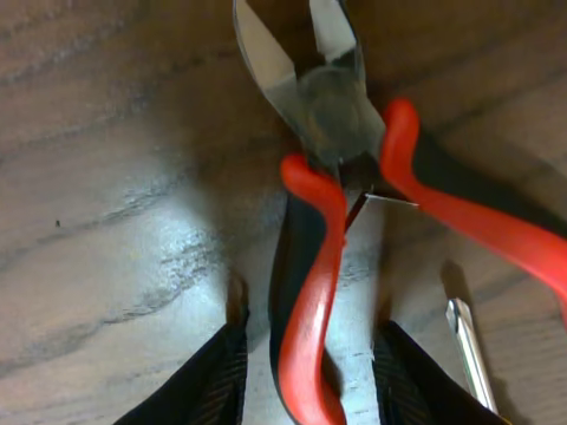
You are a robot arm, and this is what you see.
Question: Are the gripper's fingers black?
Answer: Yes, the fingers at the bottom edge are black.

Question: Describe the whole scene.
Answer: A pair of pliers or cutters with red and black handles and metal jaws lies open on a brown wood-grain surface. Two black gripper fingers reach in from the bottom edge, on either side of one handle. A thin silver metal shaft lies at the lower right.

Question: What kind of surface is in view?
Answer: It is a brown surface with a visible wood grain.

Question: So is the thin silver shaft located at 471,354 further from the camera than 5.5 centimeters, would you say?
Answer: Yes

